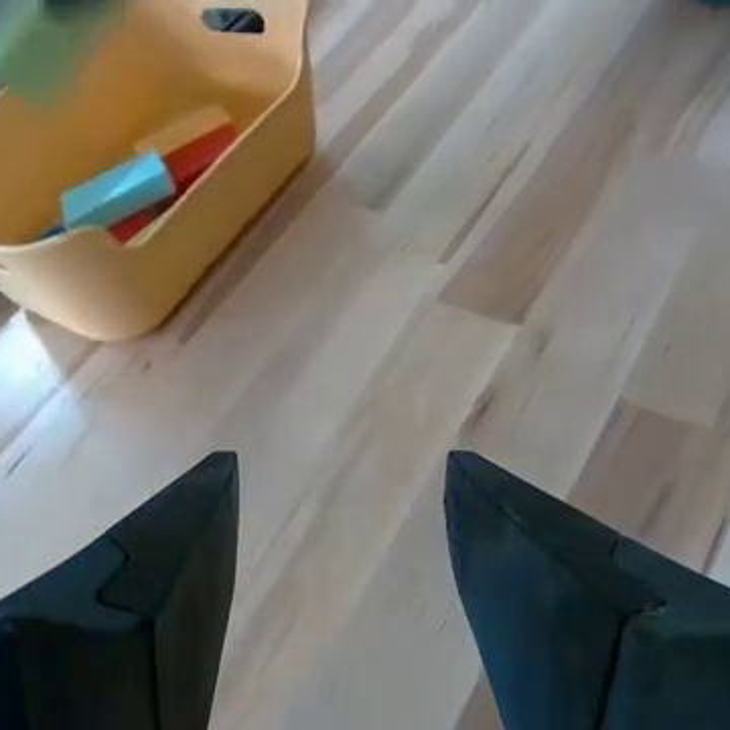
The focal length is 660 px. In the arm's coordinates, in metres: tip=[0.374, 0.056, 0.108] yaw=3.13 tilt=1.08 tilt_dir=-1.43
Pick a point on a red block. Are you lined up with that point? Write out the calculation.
Red block: at (187, 159)
Spot straight below the gripper: (433, 682)
Gap right in the picture: about -0.098 m
Gap up in the picture: about 0.281 m
Picture right, in the arm's axes = (cos(yaw), sin(yaw)) = (cos(3.13), sin(3.13)) = (-1.000, 0.012)
Picture up, in the arm's axes = (-sin(yaw), cos(yaw)) = (-0.012, -1.000)
Move = gap right * picture right + gap up * picture up = -0.098 * (-1.000, 0.012) + 0.281 * (-0.012, -1.000) = (0.095, -0.282) m
Target = tip + move = (0.374, 0.056) + (0.095, -0.282) = (0.469, -0.226) m
Length of the move = sqrt(0.095^2 + (-0.282)^2) = 0.298 m
Lined up (within 0.02 m)? 0.298 >= 0.02, so no
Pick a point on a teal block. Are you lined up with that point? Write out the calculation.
Teal block: at (136, 183)
Spot straight below the gripper: (433, 682)
Gap right in the picture: about -0.115 m
Gap up in the picture: about 0.241 m
Picture right, in the arm's axes = (cos(yaw), sin(yaw)) = (cos(3.13), sin(3.13)) = (-1.000, 0.012)
Picture up, in the arm's axes = (-sin(yaw), cos(yaw)) = (-0.012, -1.000)
Move = gap right * picture right + gap up * picture up = -0.115 * (-1.000, 0.012) + 0.241 * (-0.012, -1.000) = (0.112, -0.242) m
Target = tip + move = (0.374, 0.056) + (0.112, -0.242) = (0.486, -0.186) m
Length of the move = sqrt(0.112^2 + (-0.242)^2) = 0.267 m
Lined up (within 0.02 m)? 0.267 >= 0.02, so no
